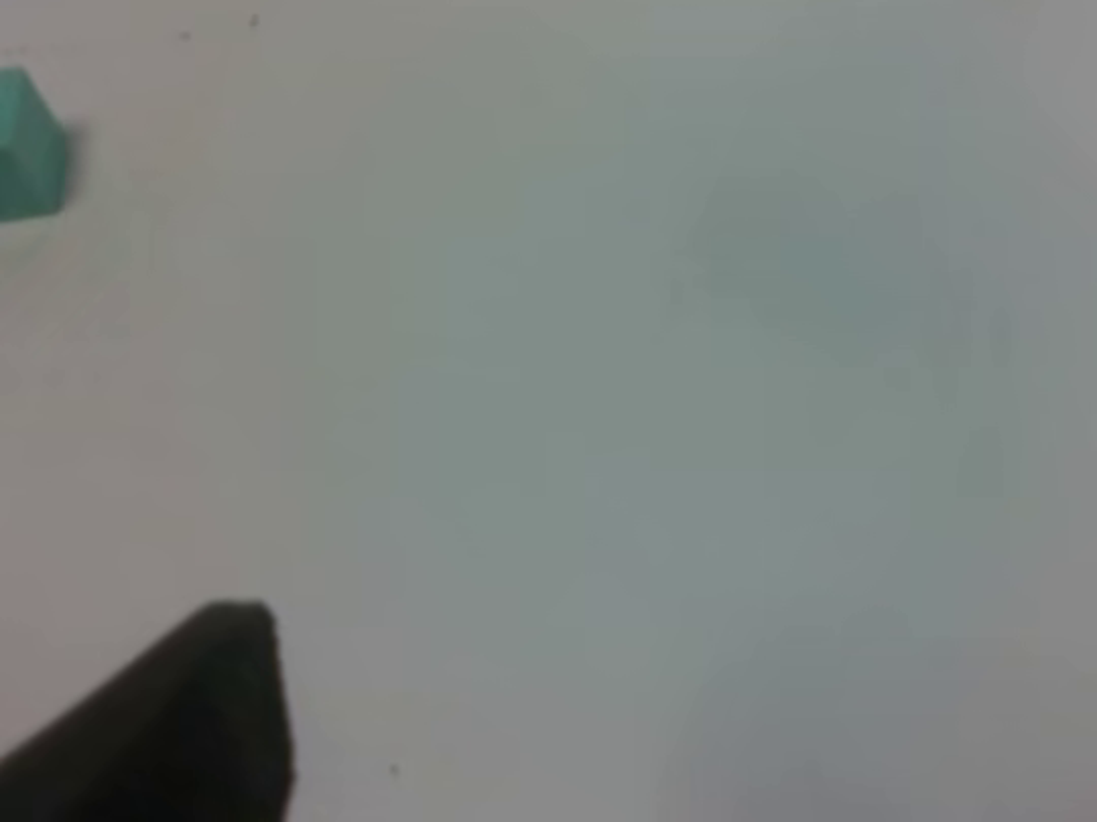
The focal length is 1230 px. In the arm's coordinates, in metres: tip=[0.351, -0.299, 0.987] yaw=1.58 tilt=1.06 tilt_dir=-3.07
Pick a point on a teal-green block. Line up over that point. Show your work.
Teal-green block: pixel (27, 143)
Where the gripper would land: below the image
Gap right in the image ≈ -0.243 m
Gap up in the image ≈ 0.292 m
Image right, in the arm's axes = (cos(yaw), sin(yaw)) = (cos(1.58), sin(1.58)) = (-0.009, 1.000)
Image up, in the arm's axes = (-sin(yaw), cos(yaw)) = (-1.000, -0.009)
Move = gap right × image right + gap up × image up = -0.243 × (-0.009, 1.000) + 0.292 × (-1.000, -0.009) = (-0.290, -0.246) m
Goal = tip + move = (0.351, -0.299) + (-0.290, -0.246) = (0.061, -0.545) m
Distance to move = √((-0.290)² + (-0.246)²) = 0.380 m
Lined up before the move (within 0.02 m)? 0.380 ≥ 0.02, so no
